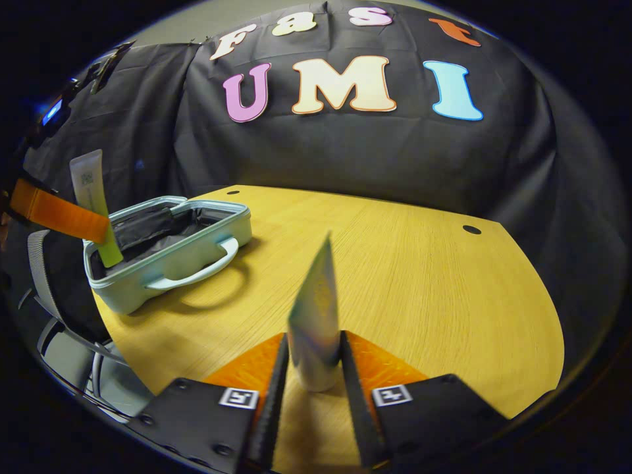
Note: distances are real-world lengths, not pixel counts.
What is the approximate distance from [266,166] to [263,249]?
0.536 metres

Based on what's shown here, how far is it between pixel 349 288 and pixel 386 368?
0.208 meters

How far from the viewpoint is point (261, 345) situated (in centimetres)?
11.7

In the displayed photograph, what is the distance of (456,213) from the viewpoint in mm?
597

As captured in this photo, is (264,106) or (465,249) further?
(264,106)

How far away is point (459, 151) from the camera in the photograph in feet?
1.634

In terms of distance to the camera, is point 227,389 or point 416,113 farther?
point 416,113

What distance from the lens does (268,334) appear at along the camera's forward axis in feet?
0.720

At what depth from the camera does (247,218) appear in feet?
1.247

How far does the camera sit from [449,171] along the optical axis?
54.6cm

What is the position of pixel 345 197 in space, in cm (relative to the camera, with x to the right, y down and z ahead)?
(10.2, -15.1, 70.0)

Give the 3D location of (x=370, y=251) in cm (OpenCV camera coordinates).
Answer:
(10.2, 3.1, 38.5)

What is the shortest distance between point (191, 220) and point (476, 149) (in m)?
0.866

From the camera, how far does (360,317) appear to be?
244 mm

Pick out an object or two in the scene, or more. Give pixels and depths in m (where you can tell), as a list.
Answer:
- table (419, 276): 0.311 m
- green-and-white tube (316, 310)
- suitcase (176, 243)

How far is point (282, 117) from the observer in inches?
26.18

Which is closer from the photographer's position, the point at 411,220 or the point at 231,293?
the point at 231,293

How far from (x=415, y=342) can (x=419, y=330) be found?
2.2 cm
